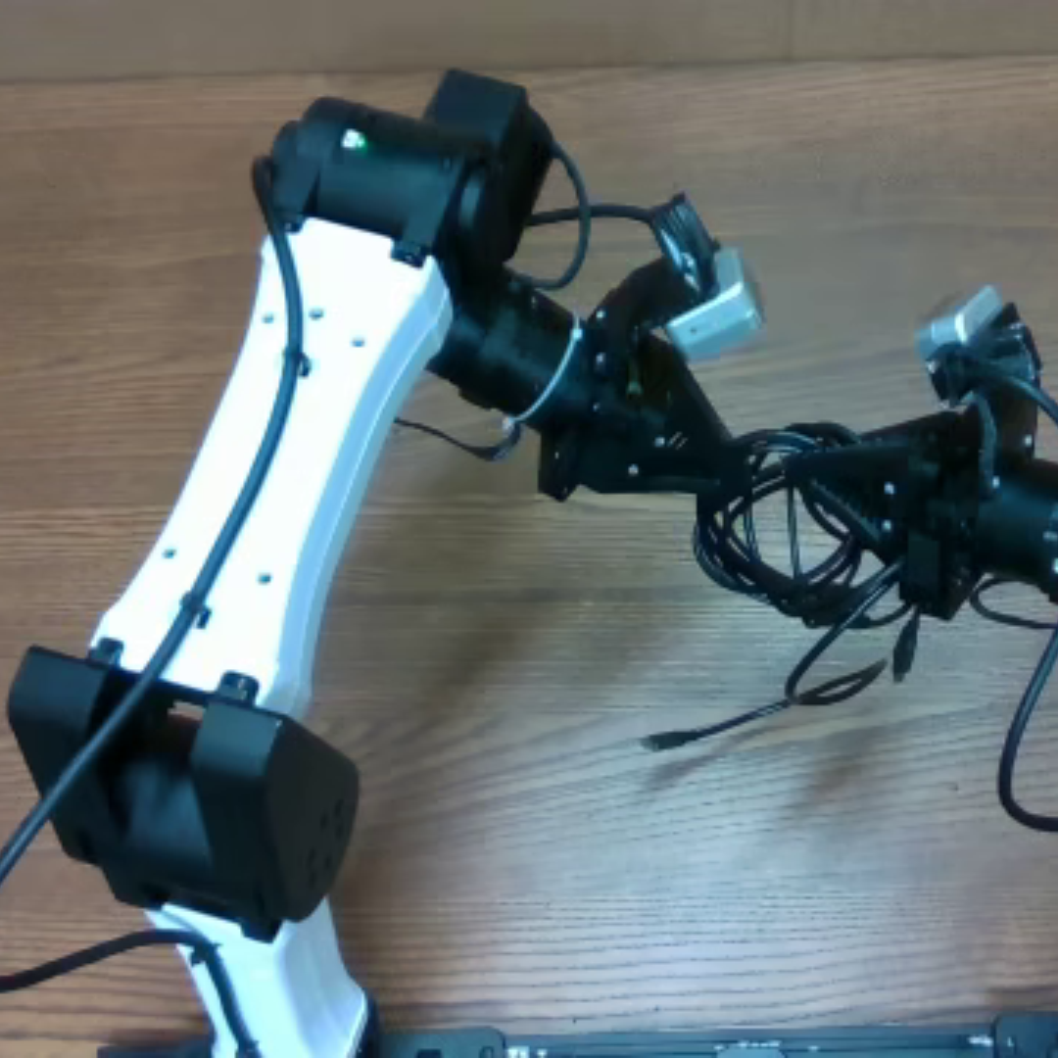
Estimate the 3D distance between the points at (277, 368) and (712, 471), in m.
0.249
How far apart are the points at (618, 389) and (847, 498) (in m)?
0.141
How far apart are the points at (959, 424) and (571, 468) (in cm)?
18.1
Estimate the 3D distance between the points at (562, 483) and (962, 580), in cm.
18.5
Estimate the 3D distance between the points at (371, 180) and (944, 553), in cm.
28.2
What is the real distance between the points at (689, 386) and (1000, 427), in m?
0.146
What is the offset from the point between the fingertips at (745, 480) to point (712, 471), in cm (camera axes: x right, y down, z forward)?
-1.6, -0.4, -0.4
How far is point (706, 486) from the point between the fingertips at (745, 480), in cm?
2.1
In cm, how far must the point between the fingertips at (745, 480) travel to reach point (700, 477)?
2.5
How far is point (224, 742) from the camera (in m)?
0.427
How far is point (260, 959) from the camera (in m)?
0.539
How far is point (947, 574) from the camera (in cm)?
58.9
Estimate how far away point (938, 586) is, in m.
0.595
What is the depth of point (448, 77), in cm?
59.7
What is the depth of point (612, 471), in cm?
63.0
